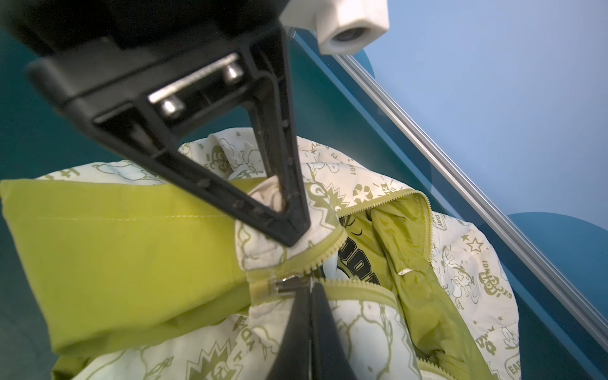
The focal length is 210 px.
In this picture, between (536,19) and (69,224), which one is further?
(536,19)

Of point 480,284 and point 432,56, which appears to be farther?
point 432,56

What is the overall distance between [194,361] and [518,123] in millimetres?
592

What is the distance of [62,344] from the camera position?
10.8 cm

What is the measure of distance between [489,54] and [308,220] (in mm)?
528

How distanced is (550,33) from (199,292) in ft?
1.94

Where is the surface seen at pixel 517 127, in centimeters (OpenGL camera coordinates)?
(40.6, 8.7, -40.7)

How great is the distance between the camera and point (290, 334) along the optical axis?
0.07 metres

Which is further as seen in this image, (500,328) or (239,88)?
(500,328)

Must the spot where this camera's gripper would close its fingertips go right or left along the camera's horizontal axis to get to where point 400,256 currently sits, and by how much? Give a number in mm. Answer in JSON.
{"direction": "right", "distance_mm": 141}

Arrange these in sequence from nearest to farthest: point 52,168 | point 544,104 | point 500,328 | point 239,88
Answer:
point 239,88
point 52,168
point 500,328
point 544,104

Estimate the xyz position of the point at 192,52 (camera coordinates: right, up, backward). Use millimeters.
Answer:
(-32, 33, -61)

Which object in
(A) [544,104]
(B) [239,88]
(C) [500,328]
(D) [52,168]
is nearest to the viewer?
(B) [239,88]

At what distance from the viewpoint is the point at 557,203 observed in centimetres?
39.1

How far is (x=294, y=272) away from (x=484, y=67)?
21.17 inches

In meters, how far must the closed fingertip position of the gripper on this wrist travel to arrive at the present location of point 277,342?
0.03

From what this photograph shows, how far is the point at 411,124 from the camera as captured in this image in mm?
504

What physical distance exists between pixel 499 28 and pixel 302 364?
0.58m

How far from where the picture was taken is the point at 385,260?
0.33m

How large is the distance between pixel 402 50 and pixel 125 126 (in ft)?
1.98

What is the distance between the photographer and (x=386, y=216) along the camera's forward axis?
32.9 centimetres

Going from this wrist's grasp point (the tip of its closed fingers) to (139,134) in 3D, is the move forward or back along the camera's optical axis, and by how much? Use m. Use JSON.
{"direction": "back", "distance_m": 0.036}

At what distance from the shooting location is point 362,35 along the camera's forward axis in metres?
0.12

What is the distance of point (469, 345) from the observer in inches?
10.03

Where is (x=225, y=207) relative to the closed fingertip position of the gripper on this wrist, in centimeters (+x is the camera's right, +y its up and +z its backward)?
(-2.7, 4.0, 1.8)

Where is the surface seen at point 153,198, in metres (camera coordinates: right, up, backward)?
(-0.081, -0.011, -0.113)

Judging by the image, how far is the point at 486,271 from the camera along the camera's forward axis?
0.37 metres
